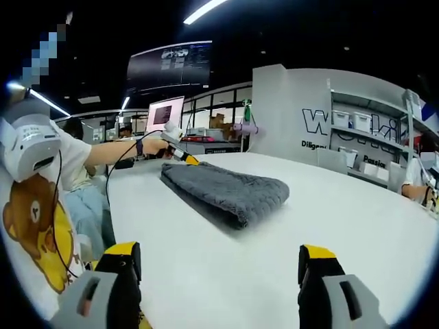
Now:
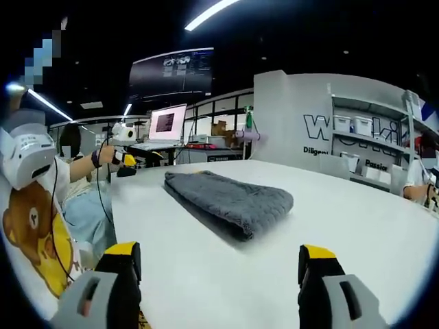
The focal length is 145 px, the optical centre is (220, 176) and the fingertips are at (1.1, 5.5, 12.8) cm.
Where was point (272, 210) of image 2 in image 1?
[267, 199]
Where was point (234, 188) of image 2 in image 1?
[231, 178]
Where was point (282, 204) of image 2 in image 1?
[277, 194]
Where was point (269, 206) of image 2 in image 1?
[264, 195]
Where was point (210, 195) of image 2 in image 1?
[206, 185]
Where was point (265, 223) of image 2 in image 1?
[259, 211]
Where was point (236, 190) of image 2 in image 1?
[232, 181]
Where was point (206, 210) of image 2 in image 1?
[202, 198]
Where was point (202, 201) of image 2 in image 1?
[198, 191]
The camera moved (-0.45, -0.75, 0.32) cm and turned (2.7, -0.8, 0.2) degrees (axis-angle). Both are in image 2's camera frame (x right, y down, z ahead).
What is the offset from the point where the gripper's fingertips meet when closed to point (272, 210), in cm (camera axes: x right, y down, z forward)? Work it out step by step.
Match in image 1: (267, 199)
Lens distortion: small
Without the rotation = (267, 199) rotated by (-2.7, 0.8, -0.2) degrees = (270, 206)
Shift in y = 206 - 210 = -4 px, too small to triangulate
Depth by eye ≈ 23.7 cm
Right of the camera ≈ 9.0 cm
Down from the camera ≈ 6.1 cm
Offset = (right, down, depth) - fingertips = (9.0, 6.1, 23.7) - (1.1, 5.5, 12.8) = (7.9, 0.6, 10.9) cm
If I closed now, would that point be between the fingertips? no
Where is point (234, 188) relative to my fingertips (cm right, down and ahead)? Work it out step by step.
Match in image 1: (231, 178)
Lens distortion: small
Without the rotation = (231, 178) rotated by (-2.7, 0.8, -0.2) degrees = (233, 185)
Shift in y = 185 - 188 = -3 px, too small to triangulate
Depth by eye ≈ 37.8 cm
Right of the camera ≈ 3.8 cm
Down from the camera ≈ 3.2 cm
Offset = (right, down, depth) - fingertips = (3.8, 3.2, 37.8) - (1.1, 5.5, 12.8) = (2.7, -2.3, 25.0) cm
If I closed now, would that point be between the fingertips? no
